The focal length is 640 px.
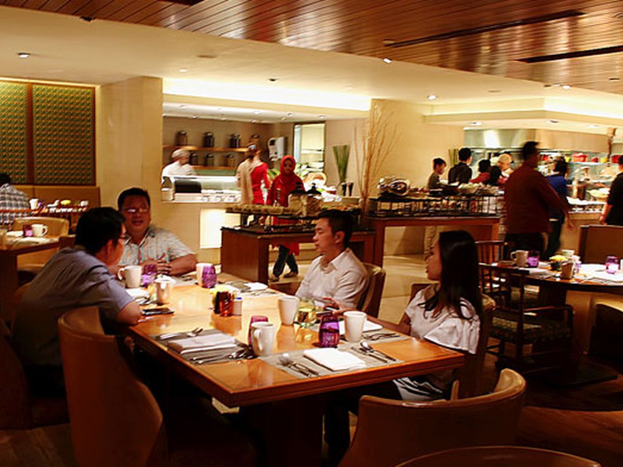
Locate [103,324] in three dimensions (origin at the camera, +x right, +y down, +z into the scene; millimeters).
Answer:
(-916, 399, 2806)

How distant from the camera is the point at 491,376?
4627mm

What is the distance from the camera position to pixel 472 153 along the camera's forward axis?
12.1 metres

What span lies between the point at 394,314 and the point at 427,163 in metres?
5.42

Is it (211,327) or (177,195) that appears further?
(177,195)

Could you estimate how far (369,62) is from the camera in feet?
22.4

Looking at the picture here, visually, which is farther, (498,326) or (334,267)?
(498,326)

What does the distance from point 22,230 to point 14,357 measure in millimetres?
3708

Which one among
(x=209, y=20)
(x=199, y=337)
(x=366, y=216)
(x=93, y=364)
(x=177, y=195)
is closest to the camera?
(x=93, y=364)

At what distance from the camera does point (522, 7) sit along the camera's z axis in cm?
368

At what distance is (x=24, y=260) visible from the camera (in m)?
6.44

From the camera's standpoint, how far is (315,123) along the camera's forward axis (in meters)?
12.3

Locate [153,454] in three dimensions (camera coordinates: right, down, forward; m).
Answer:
(-0.51, 0.72, 2.07)

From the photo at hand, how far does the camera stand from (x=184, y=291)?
348 centimetres

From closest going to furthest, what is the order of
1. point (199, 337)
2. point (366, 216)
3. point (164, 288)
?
point (199, 337), point (164, 288), point (366, 216)

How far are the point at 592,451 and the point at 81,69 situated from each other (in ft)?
23.3

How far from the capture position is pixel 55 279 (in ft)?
8.83

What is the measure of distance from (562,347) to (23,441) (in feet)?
11.5

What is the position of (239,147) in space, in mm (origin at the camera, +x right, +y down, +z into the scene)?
(-1429, -1713, 12737)

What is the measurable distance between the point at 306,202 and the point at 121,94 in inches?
181

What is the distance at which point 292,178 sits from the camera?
7.61 m

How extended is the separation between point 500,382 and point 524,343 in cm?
248

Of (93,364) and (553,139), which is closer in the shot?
(93,364)
